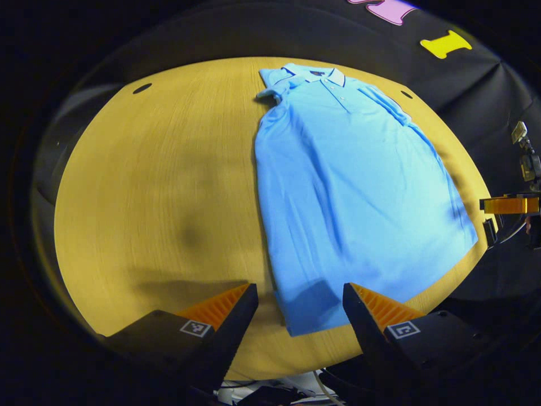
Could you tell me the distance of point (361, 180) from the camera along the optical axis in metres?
0.192

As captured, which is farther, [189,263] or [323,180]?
[323,180]

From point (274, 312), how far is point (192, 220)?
0.114m

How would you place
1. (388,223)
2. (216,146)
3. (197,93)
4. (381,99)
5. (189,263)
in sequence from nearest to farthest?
(189,263) < (388,223) < (216,146) < (197,93) < (381,99)

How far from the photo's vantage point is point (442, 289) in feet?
0.440

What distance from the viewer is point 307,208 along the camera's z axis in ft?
0.552

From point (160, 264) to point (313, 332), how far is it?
0.150 m

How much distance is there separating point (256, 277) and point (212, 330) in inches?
3.08

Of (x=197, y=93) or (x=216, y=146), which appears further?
(x=197, y=93)

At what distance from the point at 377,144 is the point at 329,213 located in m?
0.164

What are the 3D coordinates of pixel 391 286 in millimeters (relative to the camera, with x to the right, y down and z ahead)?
(119, 100, 138)

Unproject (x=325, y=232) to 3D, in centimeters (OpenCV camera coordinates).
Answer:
(5.0, 3.0, 16.0)

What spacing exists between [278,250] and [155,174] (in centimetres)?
16.1

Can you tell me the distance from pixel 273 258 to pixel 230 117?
20.6 centimetres

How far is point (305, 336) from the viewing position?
117 millimetres

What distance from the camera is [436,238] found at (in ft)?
0.549

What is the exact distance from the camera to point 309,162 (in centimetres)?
19.4

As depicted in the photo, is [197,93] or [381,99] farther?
[381,99]

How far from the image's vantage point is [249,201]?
0.168 meters

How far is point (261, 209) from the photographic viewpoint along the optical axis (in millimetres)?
164

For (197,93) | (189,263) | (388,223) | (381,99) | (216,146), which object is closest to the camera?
(189,263)

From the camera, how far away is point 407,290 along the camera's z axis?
136 millimetres

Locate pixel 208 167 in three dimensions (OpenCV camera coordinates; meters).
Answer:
(-0.067, -0.041, 0.181)
